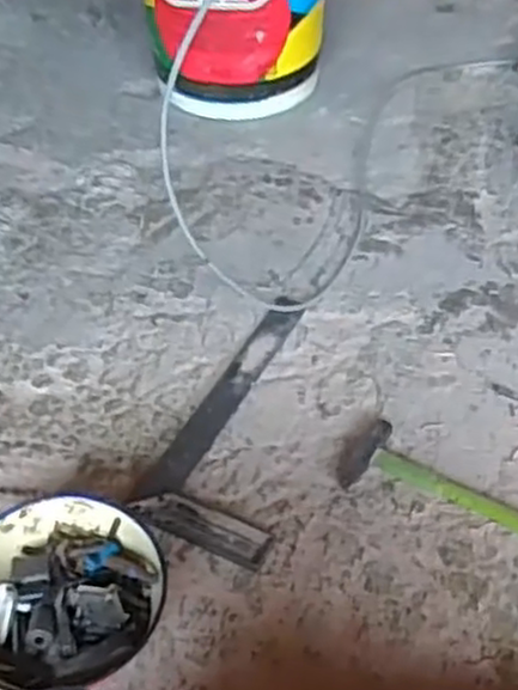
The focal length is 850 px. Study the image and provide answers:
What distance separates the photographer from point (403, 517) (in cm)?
85.0

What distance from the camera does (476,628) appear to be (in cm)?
76.2

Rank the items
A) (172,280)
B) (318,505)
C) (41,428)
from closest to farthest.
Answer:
(318,505) < (41,428) < (172,280)

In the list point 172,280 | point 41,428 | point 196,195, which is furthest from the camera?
point 196,195

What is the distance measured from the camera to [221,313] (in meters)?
1.06

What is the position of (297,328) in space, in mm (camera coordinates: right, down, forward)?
(47, -18, 1034)

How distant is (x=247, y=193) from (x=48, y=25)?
645 mm

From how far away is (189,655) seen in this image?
0.76 metres

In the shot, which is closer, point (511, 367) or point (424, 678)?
point (424, 678)

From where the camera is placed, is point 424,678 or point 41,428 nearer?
point 424,678

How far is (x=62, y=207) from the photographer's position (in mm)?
1246

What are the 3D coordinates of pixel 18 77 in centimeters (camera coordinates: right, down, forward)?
(-40.9, -45.0, 150.8)

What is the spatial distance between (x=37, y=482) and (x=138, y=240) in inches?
15.94

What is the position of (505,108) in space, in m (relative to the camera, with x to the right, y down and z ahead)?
(0.385, -0.364, 1.363)

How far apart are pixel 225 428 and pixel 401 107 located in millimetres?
696

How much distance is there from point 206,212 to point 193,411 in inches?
14.14

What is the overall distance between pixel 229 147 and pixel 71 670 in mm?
867

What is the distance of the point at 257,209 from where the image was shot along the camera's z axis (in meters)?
1.21

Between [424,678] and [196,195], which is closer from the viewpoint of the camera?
[424,678]

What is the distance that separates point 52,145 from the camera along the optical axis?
53.25 inches

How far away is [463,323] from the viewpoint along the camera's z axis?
102.6 cm

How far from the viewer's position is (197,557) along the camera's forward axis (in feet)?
2.71

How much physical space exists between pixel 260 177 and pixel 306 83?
0.24m
